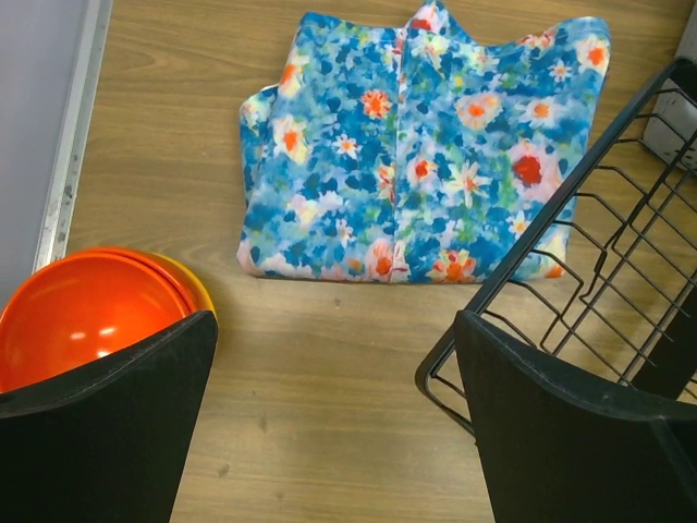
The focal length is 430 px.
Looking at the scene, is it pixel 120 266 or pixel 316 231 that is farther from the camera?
pixel 316 231

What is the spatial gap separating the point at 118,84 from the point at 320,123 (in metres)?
0.178

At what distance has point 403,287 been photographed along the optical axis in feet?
1.177

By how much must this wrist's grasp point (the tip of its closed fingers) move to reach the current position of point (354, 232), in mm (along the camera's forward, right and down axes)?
(170, 9, -44)

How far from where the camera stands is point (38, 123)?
35.2cm

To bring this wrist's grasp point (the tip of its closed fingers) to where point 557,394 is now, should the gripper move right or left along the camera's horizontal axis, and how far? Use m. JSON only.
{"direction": "right", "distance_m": 0.044}

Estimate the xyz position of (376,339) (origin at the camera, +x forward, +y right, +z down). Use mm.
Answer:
(352, 20, 60)

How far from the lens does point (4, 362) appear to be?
23.5 centimetres

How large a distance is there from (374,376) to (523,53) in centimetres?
29.5

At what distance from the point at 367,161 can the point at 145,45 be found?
21.9 centimetres

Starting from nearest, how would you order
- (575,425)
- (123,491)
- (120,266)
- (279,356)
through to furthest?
(575,425), (123,491), (120,266), (279,356)

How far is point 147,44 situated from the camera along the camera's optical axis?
14.19 inches

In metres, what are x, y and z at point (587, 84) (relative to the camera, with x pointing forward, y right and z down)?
(0.320, 0.179, -0.138)

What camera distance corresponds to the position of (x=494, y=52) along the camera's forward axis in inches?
14.37

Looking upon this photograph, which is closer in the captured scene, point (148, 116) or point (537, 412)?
point (537, 412)

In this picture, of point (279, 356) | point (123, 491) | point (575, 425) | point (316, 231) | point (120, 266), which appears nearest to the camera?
point (575, 425)

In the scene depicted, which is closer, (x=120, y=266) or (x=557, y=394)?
(x=557, y=394)

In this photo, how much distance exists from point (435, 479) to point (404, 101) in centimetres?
30.8

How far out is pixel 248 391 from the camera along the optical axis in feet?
1.108

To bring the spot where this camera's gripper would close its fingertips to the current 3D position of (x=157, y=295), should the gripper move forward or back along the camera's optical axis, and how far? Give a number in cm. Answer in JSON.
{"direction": "forward", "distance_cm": 10.2}

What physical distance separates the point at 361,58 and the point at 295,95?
68 millimetres

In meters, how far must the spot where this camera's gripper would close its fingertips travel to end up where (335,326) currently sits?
0.203

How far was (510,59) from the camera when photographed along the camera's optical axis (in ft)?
1.171

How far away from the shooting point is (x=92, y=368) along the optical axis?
93 mm

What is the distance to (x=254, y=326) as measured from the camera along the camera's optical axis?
34.4 centimetres

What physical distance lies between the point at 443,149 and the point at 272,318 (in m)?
0.191

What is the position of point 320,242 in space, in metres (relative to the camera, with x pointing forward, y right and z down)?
(0.318, -0.023, -0.018)
